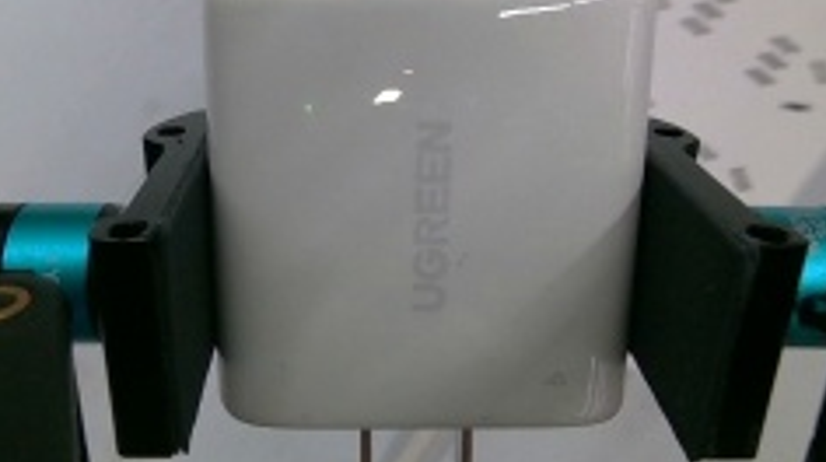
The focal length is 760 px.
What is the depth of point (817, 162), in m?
0.23
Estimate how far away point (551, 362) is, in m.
0.09
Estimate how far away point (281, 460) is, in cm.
25.1
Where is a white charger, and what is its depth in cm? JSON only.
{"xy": [428, 99], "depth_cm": 8.6}
